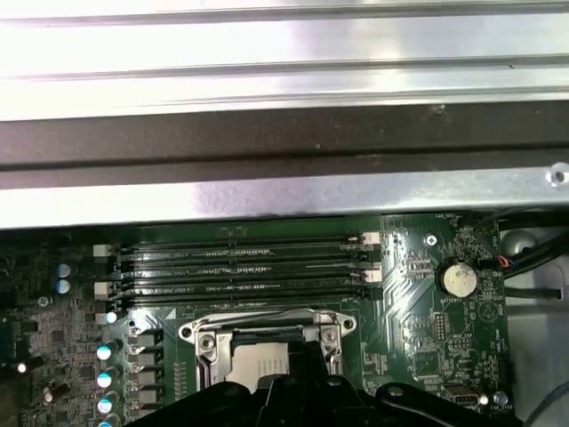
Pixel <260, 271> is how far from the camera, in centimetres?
~21 centimetres.

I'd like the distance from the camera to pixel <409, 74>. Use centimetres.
~24 centimetres.

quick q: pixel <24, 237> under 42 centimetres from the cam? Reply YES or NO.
YES.

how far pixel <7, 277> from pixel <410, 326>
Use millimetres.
~238 millimetres.

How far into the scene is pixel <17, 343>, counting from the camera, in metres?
~0.20 metres.

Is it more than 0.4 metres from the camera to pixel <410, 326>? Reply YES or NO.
NO.

